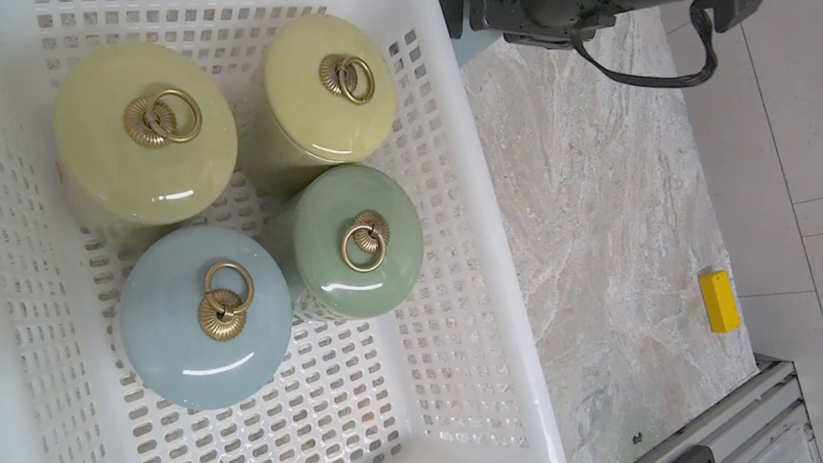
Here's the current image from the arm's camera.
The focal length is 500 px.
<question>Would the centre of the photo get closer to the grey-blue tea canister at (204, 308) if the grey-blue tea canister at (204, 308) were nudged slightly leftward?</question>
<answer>no</answer>
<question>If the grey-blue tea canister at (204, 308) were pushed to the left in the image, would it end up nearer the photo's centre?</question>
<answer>no</answer>
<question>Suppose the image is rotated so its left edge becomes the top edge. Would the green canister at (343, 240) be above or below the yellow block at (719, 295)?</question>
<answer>above</answer>
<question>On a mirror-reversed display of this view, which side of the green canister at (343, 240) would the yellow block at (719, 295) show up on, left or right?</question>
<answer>left</answer>
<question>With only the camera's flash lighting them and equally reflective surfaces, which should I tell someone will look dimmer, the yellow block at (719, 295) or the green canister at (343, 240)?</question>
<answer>the yellow block</answer>
